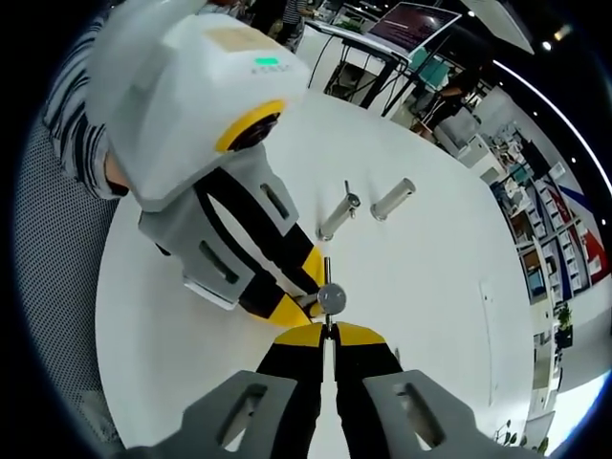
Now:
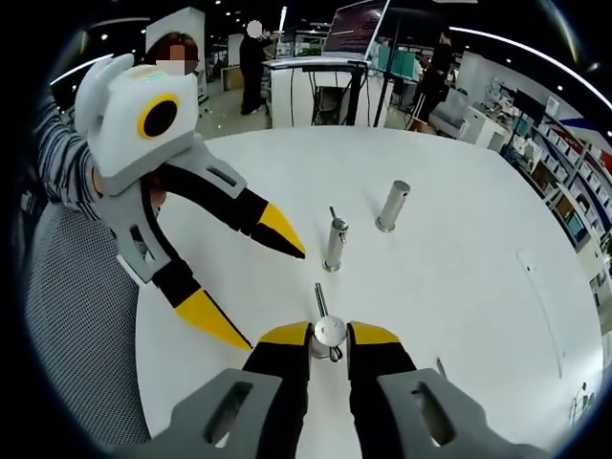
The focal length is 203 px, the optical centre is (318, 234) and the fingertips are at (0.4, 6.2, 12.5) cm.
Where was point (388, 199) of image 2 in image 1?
[391, 192]
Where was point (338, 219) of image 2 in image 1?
[351, 194]
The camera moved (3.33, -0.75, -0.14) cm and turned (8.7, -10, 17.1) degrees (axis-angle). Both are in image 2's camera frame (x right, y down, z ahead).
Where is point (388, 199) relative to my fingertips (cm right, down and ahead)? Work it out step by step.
Match in image 1: (391, 192)
Lens distortion: small
Corrected for the turn = (391, 192) rotated by (-8.7, 10, -17.1) degrees = (419, 195)
Shift in x = 419 - 388 = 31 px
Pixels from centre = 419 - 318 = 101 px
Depth = (focal length * move right - pixels from centre * move ahead) / shift = (203 * 3.33 - 101 * (-0.14)) / 31 = (675.99 - (-14.14)) / 31 = 690.13 / 31 = 22.3 cm
Right of the camera ~ 8.1 cm
Down from the camera ~ -4.0 cm
Offset = (right, down, depth) - fingertips = (8.1, -4.0, 22.3) - (0.4, 6.2, 12.5) = (7.7, -10.2, 9.8) cm
Between the fingers? no
